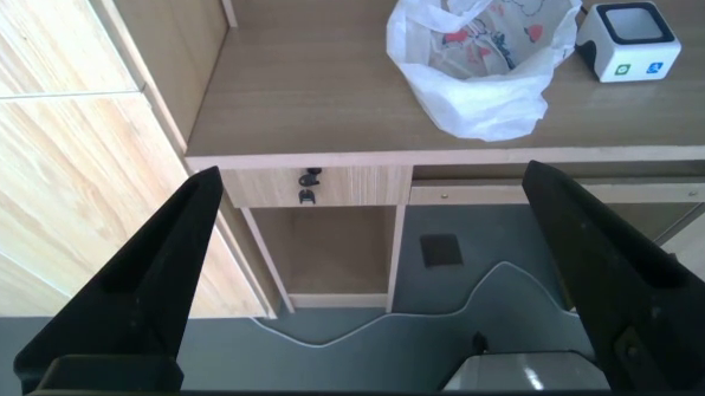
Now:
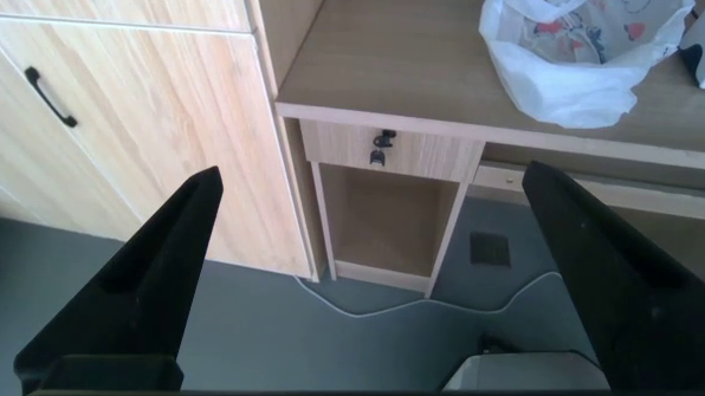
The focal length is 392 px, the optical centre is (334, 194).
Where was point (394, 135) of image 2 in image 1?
[320, 171]
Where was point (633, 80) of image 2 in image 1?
[540, 87]
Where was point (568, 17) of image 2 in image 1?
[472, 24]
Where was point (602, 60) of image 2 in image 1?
[510, 66]
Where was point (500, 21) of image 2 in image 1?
[407, 40]
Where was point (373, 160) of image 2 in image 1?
[302, 199]
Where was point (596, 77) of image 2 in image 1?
[506, 90]
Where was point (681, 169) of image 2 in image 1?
[598, 161]
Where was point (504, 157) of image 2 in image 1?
[434, 175]
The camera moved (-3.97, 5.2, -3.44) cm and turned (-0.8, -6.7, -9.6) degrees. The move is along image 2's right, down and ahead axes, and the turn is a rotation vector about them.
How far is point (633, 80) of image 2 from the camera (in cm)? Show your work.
Match in image 1: (540, 87)
Lens distortion: small
Corrected for the turn = (540, 87) rotated by (0.8, 6.7, 9.6) degrees = (621, 116)
Shift in y = 116 - 80 = 36 px
Pixels from centre = 116 - 194 = -78 px
Depth = (focal length · move down - pixels from centre · move ahead) / shift = (392 · 5.2 - (-78) · (-3.44)) / 36 = (2038.4 - 268.32) / 36 = 1770.08 / 36 = 49.2 cm
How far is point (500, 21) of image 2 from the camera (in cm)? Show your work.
Match in image 1: (407, 40)
Lens distortion: small
Corrected for the turn = (407, 40) rotated by (0.8, 6.7, 9.6) degrees = (483, 47)
Shift in y = 47 - 21 = 26 px
Pixels from centre = 47 - 194 = -147 px
Depth = (focal length · move down - pixels from centre · move ahead) / shift = (392 · 5.2 - (-147) · (-3.44)) / 26 = (2038.4 - 505.68) / 26 = 1532.72 / 26 = 59.0 cm
